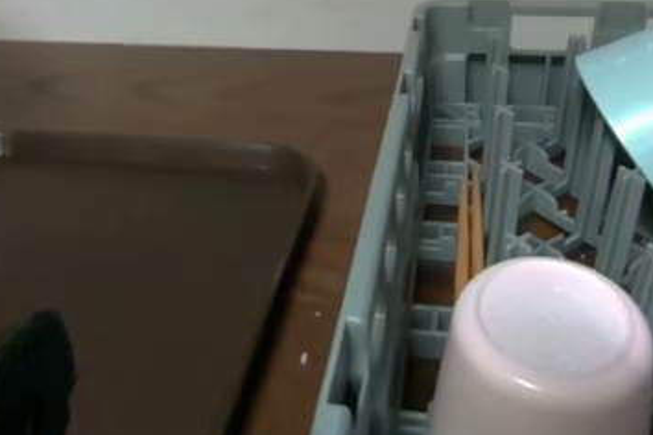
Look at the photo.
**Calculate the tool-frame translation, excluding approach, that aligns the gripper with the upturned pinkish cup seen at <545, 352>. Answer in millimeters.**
53 millimeters to the right, 52 millimeters down

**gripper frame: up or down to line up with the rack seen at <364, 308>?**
down

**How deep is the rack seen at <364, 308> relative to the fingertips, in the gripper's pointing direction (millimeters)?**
roughly 80 millimeters

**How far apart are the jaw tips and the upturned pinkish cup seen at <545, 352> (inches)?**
roughly 3.7 inches

